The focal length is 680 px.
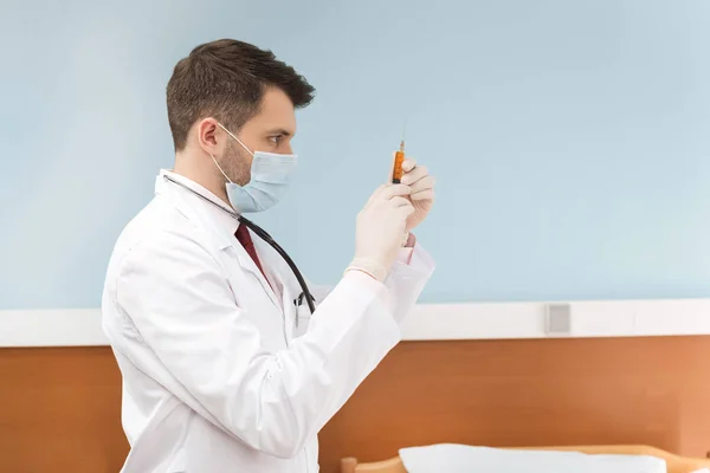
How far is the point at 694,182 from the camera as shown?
205cm

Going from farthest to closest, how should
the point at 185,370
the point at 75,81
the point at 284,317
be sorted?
the point at 75,81, the point at 284,317, the point at 185,370

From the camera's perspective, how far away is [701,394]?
6.64 feet

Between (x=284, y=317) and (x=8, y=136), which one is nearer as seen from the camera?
(x=284, y=317)

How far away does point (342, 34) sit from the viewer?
2.01 meters

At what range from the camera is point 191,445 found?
1.08m

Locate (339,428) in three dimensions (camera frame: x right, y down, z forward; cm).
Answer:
(-5, 57, 201)

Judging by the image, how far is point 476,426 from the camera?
202cm

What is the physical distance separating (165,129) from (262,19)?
43 centimetres

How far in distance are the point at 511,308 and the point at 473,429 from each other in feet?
1.26

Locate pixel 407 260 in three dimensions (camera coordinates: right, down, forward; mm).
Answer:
(107, 49, 1384)

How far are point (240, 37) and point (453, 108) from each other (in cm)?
66

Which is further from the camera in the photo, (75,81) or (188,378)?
(75,81)

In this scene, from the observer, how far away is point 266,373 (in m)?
1.01

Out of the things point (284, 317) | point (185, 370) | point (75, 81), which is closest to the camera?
point (185, 370)

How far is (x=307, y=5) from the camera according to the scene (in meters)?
2.01

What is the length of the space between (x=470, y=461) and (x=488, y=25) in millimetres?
1253

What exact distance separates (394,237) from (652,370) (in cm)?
125

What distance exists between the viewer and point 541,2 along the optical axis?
204cm

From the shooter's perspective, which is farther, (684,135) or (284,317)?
(684,135)

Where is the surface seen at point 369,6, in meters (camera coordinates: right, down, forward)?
(0.04, -0.68, 2.02)

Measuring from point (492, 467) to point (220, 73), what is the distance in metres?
1.24

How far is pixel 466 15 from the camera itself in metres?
2.03
